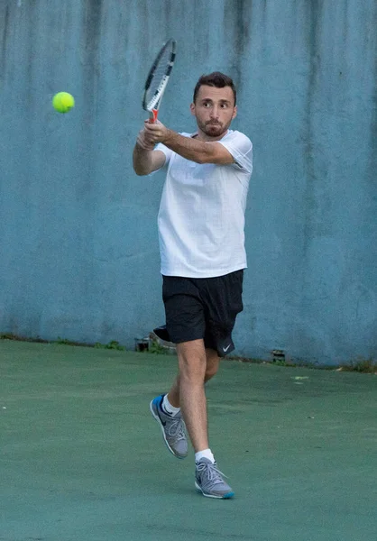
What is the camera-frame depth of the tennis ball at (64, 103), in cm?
1518.7
